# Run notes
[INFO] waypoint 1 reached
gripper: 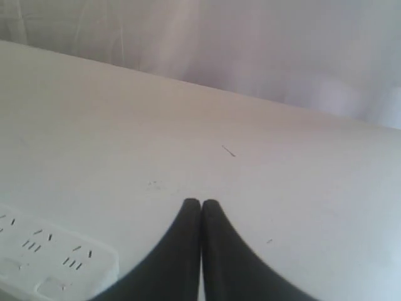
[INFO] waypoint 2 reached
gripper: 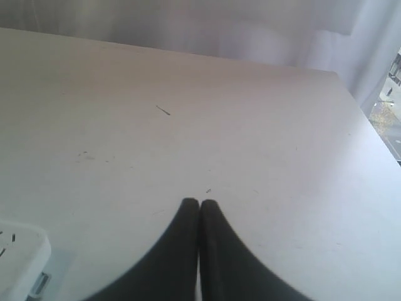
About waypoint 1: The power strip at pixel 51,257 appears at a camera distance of 23 cm.
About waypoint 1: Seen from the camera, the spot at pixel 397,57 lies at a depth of 58 cm.
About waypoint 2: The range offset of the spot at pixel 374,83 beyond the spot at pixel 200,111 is 31 cm.
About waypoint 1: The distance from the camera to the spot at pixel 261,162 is 48 cm.
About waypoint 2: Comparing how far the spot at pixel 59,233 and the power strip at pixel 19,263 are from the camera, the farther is the spot at pixel 59,233.
